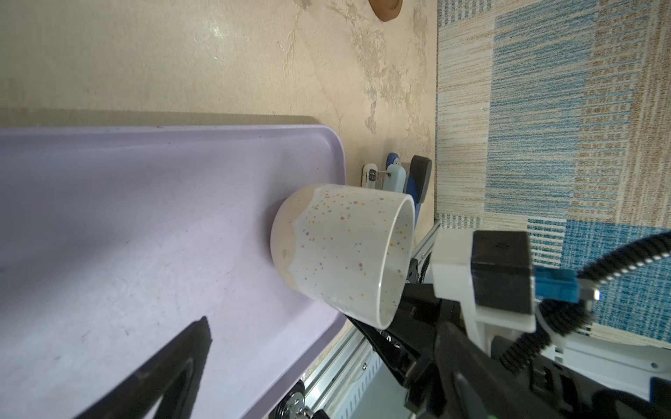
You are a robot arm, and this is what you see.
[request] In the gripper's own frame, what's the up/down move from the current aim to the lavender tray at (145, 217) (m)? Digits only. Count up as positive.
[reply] 0.020
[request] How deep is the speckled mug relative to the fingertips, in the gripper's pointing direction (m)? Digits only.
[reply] 0.062
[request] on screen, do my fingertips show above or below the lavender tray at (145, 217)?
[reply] below
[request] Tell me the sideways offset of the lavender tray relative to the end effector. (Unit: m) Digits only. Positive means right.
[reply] -0.099
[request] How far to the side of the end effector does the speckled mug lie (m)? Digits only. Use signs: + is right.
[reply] 0.011
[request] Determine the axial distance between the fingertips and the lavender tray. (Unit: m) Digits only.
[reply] 0.056
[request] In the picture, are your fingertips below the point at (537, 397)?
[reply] no
